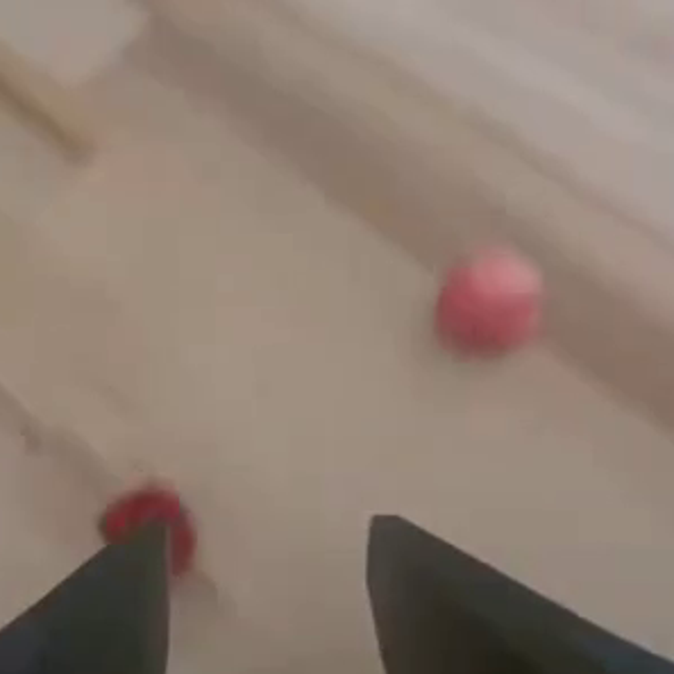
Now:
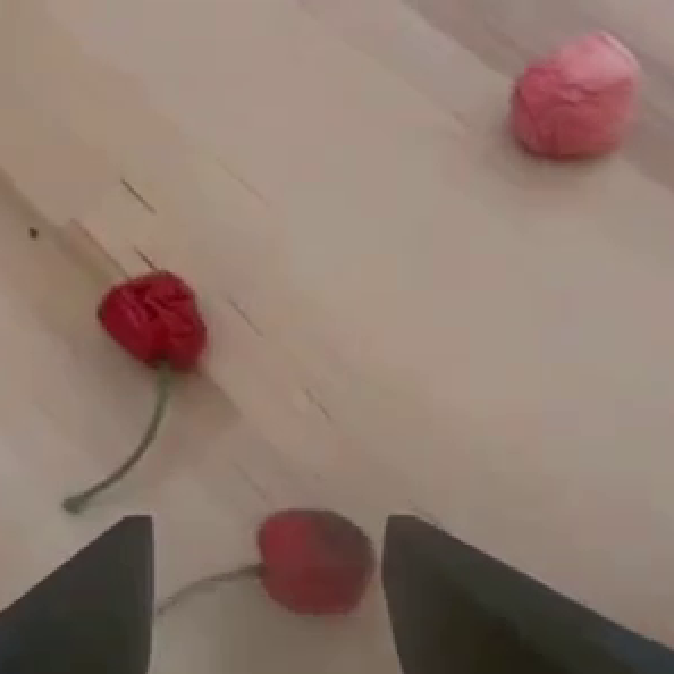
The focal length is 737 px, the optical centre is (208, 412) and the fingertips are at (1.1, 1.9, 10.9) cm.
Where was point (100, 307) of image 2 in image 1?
[103, 518]
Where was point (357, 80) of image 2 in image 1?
[303, 283]
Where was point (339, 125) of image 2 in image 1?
[291, 327]
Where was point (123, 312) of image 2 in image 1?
[124, 529]
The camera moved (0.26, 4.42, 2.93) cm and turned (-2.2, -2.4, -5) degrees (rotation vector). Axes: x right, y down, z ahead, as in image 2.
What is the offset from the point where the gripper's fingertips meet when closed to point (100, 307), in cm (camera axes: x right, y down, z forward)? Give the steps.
Match in image 1: (103, 518)
Lens distortion: small
Without the rotation = (103, 518) rotated by (2.2, 2.4, 5) degrees = (127, 481)
Disparity in y = 481 - 307 = 174 px
Pixels from centre = 481 - 412 = 69 px
Depth = (focal length * move down - pixels from centre * move ahead) / disparity = (737 * 4.42 - 69 * 2.93) / 174 = (3257.54 - 202.17) / 174 = 3055.37 / 174 = 17.6 cm
Right of the camera = (x - centre x) * depth / focal length = (100 - 208) * 17.6 / 737 = -2.6 cm
Down from the camera = (y - centre y) * depth / focal length = (307 - 412) * 17.6 / 737 = -2.5 cm
From the fingertips = (right, down, depth) - fingertips = (-2.6, -2.5, 17.6) - (1.1, 1.9, 10.9) = (-3.7, -4.4, 6.7) cm
Between the fingers? no
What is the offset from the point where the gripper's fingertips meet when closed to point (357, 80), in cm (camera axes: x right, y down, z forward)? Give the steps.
Match in image 1: (303, 283)
Lens distortion: small
Without the rotation = (303, 283) rotated by (2.2, 2.4, 5) degrees = (348, 263)
Disparity in y = 263 - 80 = 183 px
Pixels from centre = 263 - 412 = -149 px
Depth = (focal length * move down - pixels from centre * move ahead) / disparity = (737 * 4.42 - (-149) * 2.93) / 183 = (3257.54 - (-436.57)) / 183 = 3694.11 / 183 = 20.2 cm
Right of the camera = (x - centre x) * depth / focal length = (357 - 208) * 20.2 / 737 = 4.1 cm
Down from the camera = (y - centre y) * depth / focal length = (80 - 412) * 20.2 / 737 = -9.1 cm
From the fingertips = (right, down, depth) - fingertips = (4.1, -9.1, 20.2) - (1.1, 1.9, 10.9) = (3.0, -11.0, 9.3) cm
Between the fingers? no
